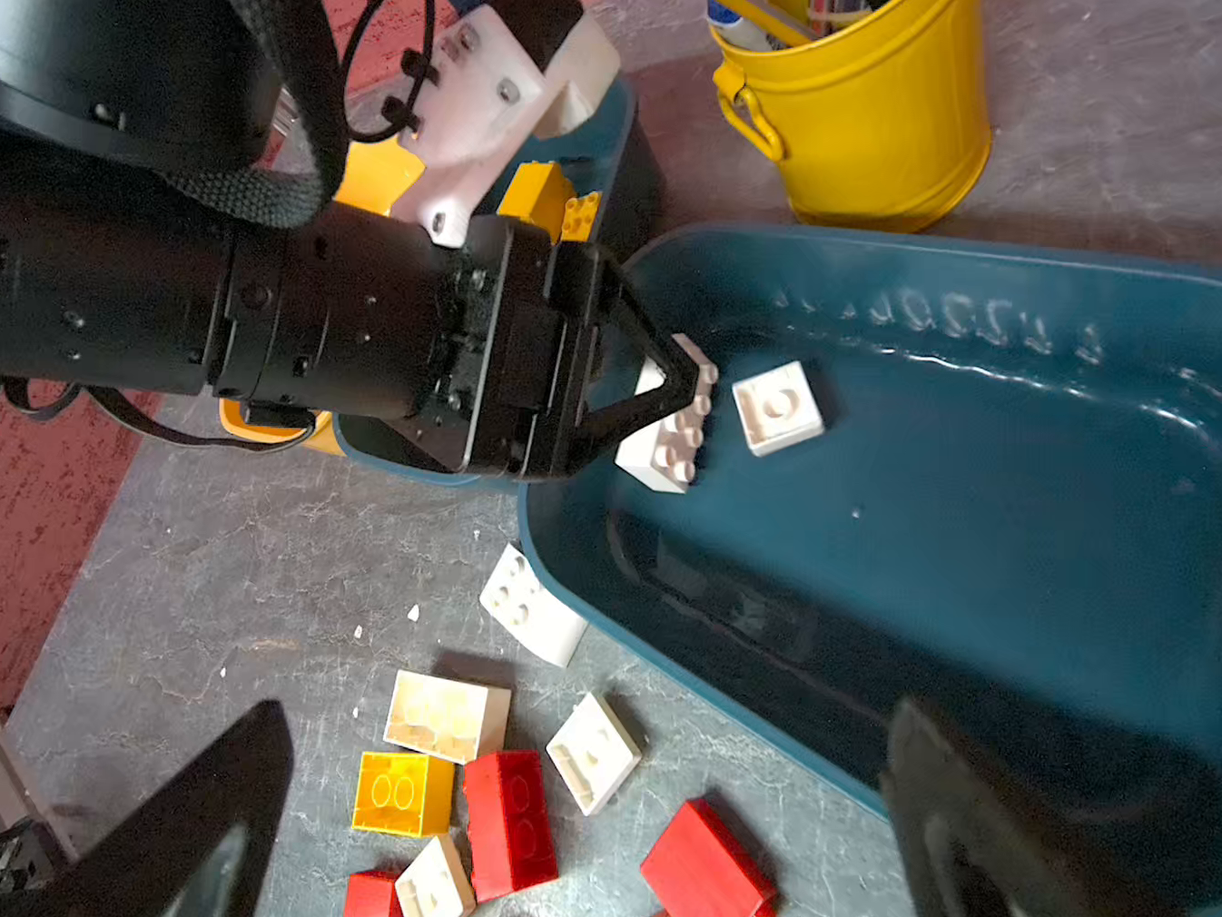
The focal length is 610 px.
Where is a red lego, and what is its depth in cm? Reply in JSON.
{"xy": [502, 779], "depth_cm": 26.6}
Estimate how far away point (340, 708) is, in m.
0.373
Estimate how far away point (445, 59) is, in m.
0.196
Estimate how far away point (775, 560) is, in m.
0.264
